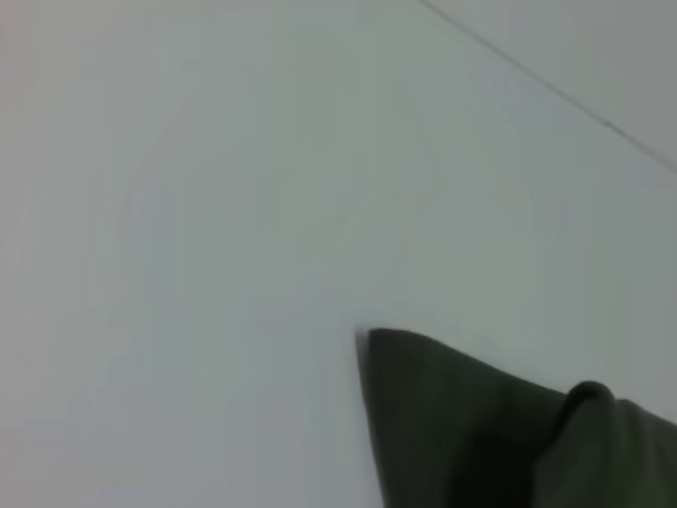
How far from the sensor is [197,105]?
25.7 centimetres

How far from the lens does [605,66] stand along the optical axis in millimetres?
410

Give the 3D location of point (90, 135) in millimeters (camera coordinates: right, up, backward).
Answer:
(-55, 26, -230)

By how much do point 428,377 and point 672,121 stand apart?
0.217m

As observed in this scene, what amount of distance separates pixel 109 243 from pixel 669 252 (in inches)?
8.58

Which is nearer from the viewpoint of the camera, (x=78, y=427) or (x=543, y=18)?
(x=78, y=427)

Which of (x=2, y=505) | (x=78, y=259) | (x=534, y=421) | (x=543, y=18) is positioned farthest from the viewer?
(x=543, y=18)

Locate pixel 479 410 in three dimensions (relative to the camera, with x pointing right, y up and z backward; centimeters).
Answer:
(3.5, -3.9, -25.9)

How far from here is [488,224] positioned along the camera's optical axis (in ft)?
1.012

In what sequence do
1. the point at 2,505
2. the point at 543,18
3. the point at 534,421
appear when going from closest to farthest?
1. the point at 2,505
2. the point at 534,421
3. the point at 543,18

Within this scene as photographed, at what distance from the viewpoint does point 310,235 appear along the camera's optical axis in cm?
25.8

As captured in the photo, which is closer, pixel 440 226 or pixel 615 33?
pixel 440 226

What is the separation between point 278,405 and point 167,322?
0.030 m

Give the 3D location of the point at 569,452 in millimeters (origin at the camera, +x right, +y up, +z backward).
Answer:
(56, -49, -260)

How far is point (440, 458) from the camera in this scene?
244 millimetres

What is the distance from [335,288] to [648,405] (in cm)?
11.4

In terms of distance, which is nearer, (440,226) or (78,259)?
(78,259)

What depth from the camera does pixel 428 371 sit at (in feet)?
0.837

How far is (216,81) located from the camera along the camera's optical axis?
26.6 centimetres

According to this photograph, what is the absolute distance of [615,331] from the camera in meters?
0.321

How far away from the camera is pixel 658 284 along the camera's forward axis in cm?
35.1

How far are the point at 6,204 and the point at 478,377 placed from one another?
0.123m
